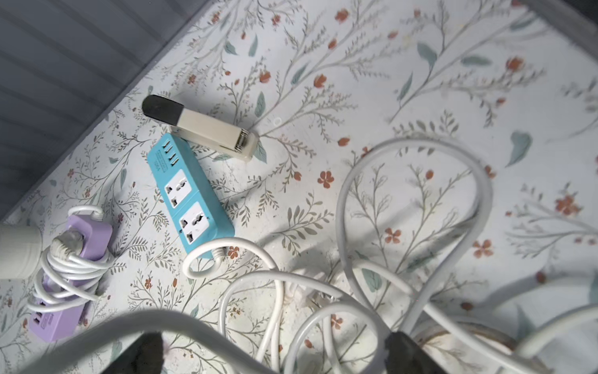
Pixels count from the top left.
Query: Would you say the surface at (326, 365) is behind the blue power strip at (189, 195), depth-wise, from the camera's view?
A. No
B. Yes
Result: A. No
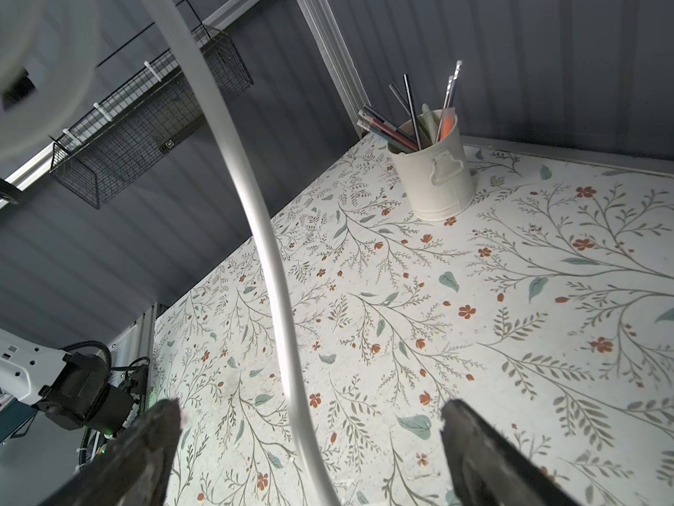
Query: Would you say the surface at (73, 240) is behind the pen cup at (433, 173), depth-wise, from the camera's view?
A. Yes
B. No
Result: A. Yes
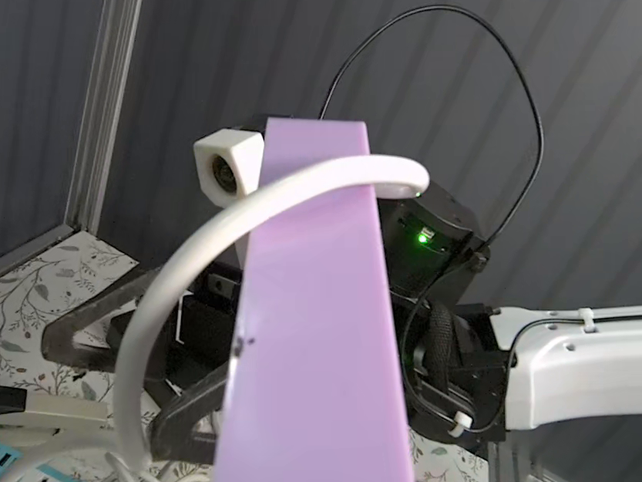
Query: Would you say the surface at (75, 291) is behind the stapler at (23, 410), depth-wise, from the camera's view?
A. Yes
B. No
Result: A. Yes
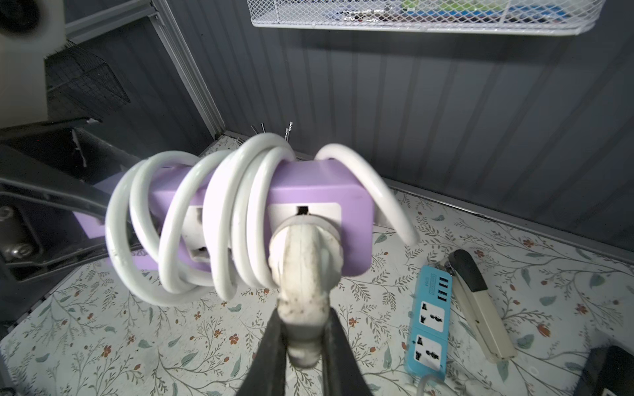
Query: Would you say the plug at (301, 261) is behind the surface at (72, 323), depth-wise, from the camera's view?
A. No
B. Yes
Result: A. No
